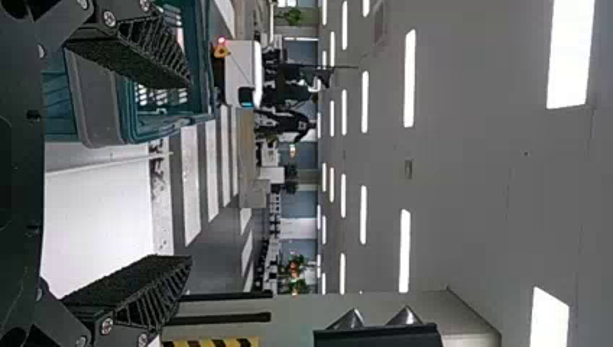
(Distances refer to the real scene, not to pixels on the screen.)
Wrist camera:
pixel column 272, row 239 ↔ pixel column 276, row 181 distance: 261.8 centimetres
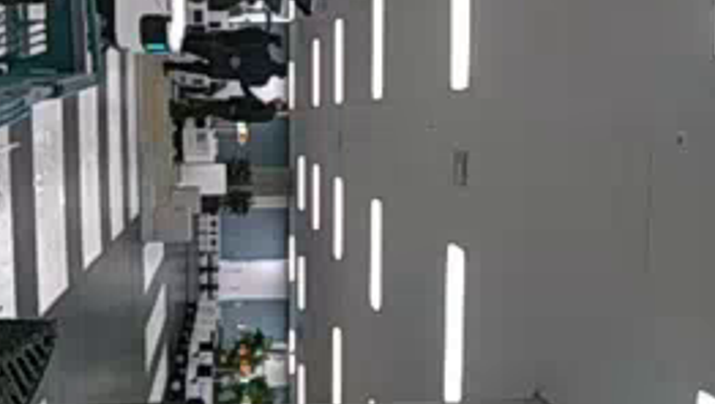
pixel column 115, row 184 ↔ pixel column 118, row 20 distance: 194.7 centimetres
